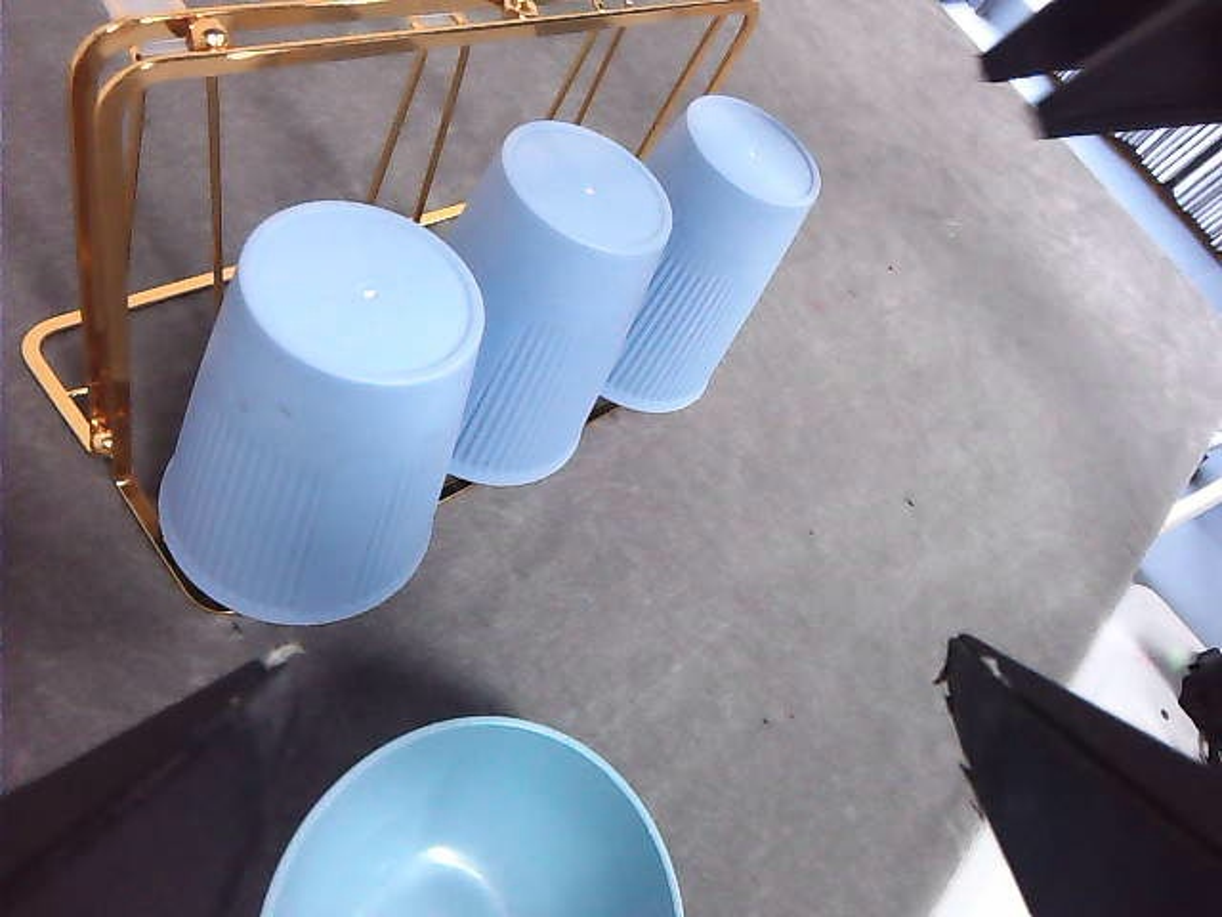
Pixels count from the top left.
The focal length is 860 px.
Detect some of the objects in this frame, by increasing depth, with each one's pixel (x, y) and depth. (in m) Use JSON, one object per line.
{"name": "light blue plastic cup", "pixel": [302, 482], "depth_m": 0.215}
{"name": "light blue plastic cup", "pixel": [566, 232], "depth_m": 0.245}
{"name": "light blue bowl", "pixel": [484, 816], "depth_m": 0.284}
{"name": "light blue plastic cup", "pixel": [739, 186], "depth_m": 0.296}
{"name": "gold wire rack", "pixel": [81, 360], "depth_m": 0.319}

